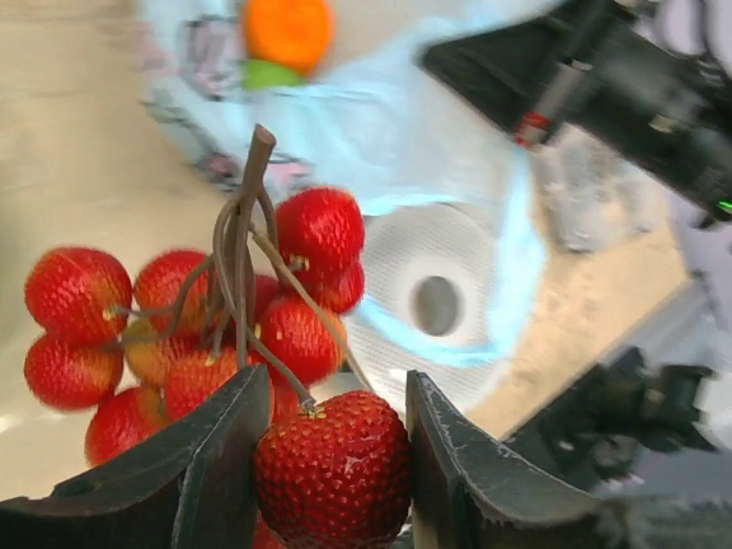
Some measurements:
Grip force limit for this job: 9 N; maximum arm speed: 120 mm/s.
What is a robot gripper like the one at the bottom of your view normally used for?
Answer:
It is normally used for grasping and moving objects.
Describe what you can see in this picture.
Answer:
A black gripper is at a bunch of red, berry-like fruits on brown stems, with a light blue cloth, a round white object, an orange round item and another dark robotic device blurred in the background.
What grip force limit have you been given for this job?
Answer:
The grip force limit is 9 N.
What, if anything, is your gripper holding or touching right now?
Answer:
One of the red, strawberry-like fruits from the bunch is between its fingers.
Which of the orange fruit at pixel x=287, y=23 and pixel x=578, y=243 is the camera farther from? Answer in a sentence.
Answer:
Of the orange fruit at pixel x=287, y=23 and pixel x=578, y=243, the more remote from the camera is pixel x=578, y=243.
